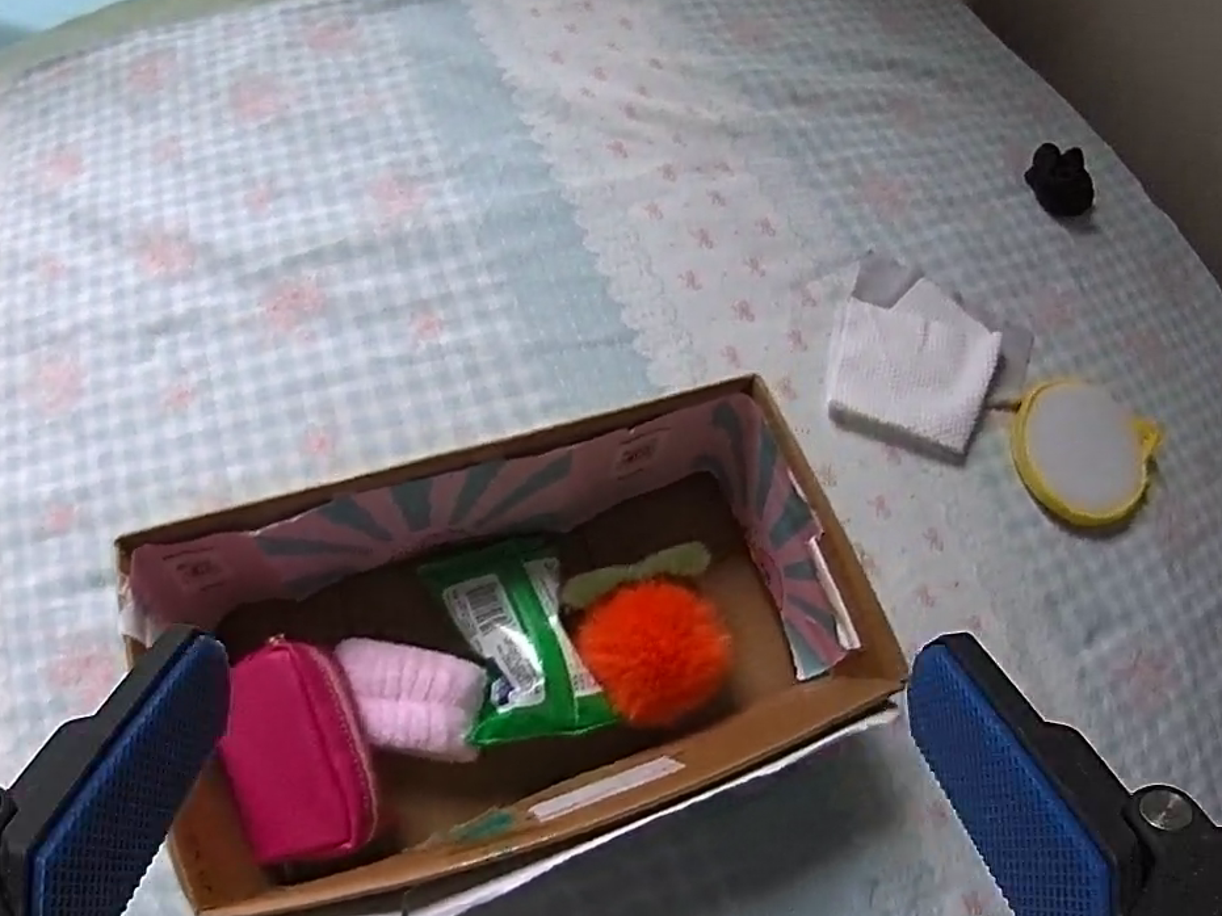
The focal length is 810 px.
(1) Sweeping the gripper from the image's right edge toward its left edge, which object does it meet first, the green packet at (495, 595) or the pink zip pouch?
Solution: The green packet
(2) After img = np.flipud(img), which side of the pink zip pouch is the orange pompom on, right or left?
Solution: Right
